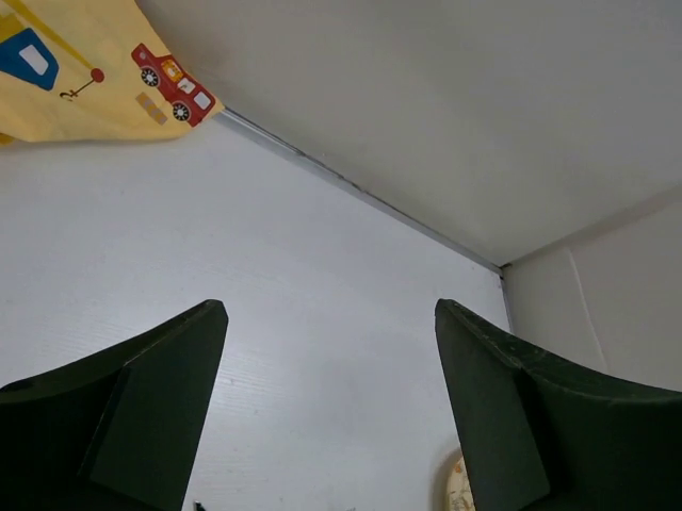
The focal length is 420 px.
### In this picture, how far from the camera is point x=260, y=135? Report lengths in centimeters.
60.4 cm

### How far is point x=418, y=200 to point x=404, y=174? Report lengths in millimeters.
82 mm

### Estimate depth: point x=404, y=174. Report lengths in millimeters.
718 mm

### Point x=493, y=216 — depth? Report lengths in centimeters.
83.7 cm

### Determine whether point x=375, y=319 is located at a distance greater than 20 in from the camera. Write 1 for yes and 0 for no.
1

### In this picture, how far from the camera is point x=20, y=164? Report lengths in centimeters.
37.4 cm

